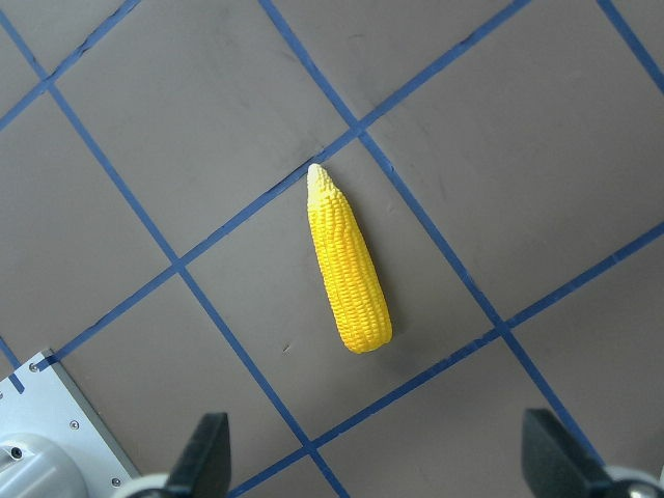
Along the tool axis, the corn sits beyond the tool tip by 28.2 centimetres.
